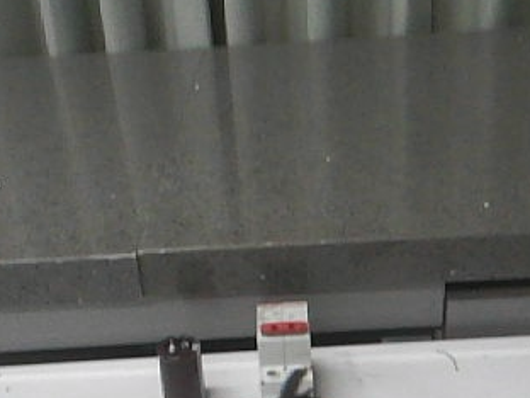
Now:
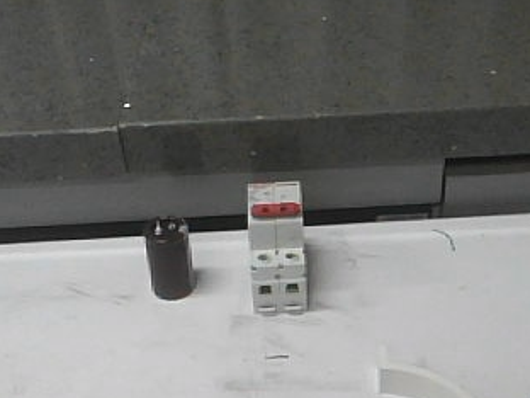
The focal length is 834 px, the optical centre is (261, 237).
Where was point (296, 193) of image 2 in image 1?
[304, 312]
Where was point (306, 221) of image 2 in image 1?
[313, 341]
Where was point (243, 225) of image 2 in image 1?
[253, 345]
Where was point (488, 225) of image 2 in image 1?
[489, 348]
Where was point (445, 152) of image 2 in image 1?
[445, 276]
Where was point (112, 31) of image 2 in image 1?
[133, 171]
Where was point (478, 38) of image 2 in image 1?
[471, 175]
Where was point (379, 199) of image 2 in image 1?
[384, 323]
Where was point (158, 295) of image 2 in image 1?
out of view
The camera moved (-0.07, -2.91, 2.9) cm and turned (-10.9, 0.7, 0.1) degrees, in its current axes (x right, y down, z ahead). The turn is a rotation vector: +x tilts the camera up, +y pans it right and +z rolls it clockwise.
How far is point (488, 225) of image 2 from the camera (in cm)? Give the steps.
Match in image 1: (489, 348)
Lens distortion: small
Corrected for the turn = (489, 348) rotated by (10.9, -0.7, -0.1) degrees = (477, 188)
Parallax in y = 188 - 225 = -37 px
Pixels from centre = 188 - 237 = -49 px
Depth = (focal length * move down - pixels from centre * move ahead) / parallax = (834 * (-2.91) - (-49) * 2.9) / (-37) = (-2426.94 - (-142.1)) / (-37) = -2284.84 / (-37) = 61.8 cm
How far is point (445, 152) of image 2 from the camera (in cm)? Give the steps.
Match in image 1: (445, 276)
Lens distortion: small
Corrected for the turn = (445, 276) rotated by (10.9, -0.7, -0.1) degrees = (436, 116)
Parallax in y = 116 - 152 = -36 px
Pixels from centre = 116 - 237 = -121 px
Depth = (focal length * move down - pixels from centre * move ahead) / parallax = (834 * (-2.91) - (-121) * 2.9) / (-36) = (-2426.94 - (-350.9)) / (-36) = -2076.04 / (-36) = 57.7 cm
